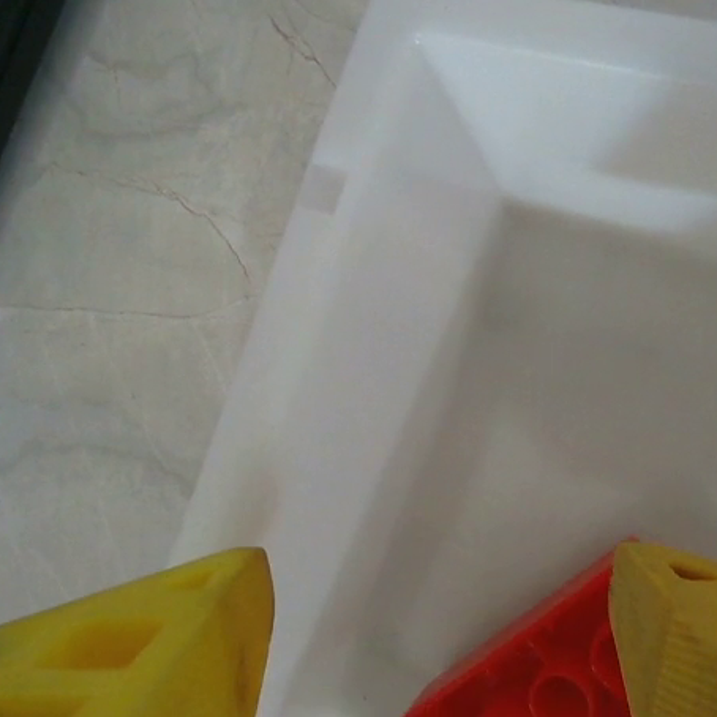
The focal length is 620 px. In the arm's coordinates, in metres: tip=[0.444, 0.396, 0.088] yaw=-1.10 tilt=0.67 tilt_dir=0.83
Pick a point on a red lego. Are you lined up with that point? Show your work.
Red lego: pixel (548, 668)
Going straight down, the gripper lands at: (510, 527)
Offset right in the image ≈ 0.012 m
Offset up in the image ≈ -0.023 m
Image right, in the arm's axes = (cos(yaw), sin(yaw)) = (cos(-1.10), sin(-1.10)) = (0.454, -0.891)
Image up, in the arm's axes = (-sin(yaw), cos(yaw)) = (0.891, 0.454)
Move = offset right × image right + offset up × image up = 0.012 × (0.454, -0.891) + (-0.023) × (0.891, 0.454) = (-0.015, -0.021) m
New position = tip + move = (0.444, 0.396) + (-0.015, -0.021) = (0.429, 0.375) m
Length of the move = √((-0.015)² + (-0.021)²) = 0.026 m
Lined up (within 0.02 m)? 0.026 ≥ 0.02, so no
